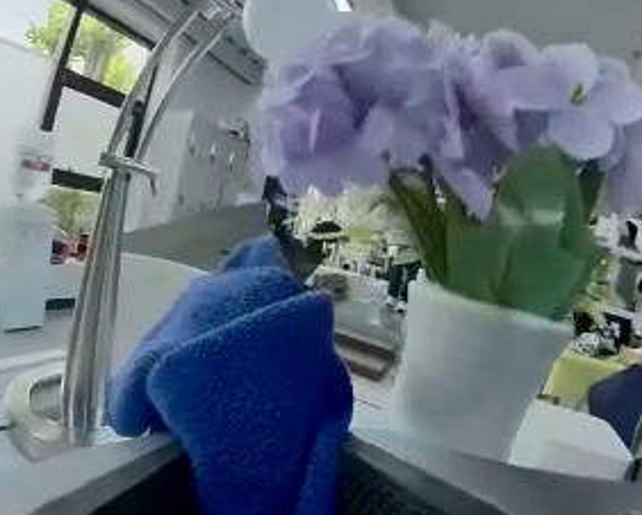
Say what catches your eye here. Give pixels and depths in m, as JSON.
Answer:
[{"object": "bunched blue cloth", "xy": [258, 450], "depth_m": 0.075}]

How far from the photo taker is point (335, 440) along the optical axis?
0.085 m

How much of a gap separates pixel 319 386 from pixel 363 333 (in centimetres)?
343.0

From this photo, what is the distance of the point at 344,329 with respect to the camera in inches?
134.42

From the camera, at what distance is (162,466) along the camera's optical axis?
70mm

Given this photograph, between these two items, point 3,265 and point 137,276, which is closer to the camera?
point 137,276

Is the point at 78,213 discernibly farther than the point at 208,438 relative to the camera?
Yes

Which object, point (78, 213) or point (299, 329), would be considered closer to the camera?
point (299, 329)

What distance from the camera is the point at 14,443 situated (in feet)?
0.627

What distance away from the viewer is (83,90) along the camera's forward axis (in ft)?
7.672

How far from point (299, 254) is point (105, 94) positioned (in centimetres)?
228.5

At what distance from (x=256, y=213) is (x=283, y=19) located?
140.36 inches

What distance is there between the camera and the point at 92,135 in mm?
2560

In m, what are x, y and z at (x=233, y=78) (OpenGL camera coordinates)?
(-0.953, 2.068, -3.594)

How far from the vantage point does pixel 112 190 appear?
24.7 centimetres

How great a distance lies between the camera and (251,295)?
9.9 centimetres

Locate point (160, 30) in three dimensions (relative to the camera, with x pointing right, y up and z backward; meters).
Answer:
(-1.397, 2.106, -2.589)

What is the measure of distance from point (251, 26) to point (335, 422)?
0.569 ft
